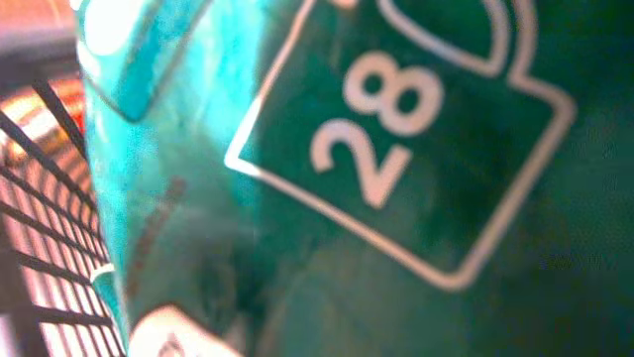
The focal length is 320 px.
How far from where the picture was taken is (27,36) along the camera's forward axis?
212mm

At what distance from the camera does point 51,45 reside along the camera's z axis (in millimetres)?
219

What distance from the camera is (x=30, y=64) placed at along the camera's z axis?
217mm

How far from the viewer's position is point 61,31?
0.220 meters
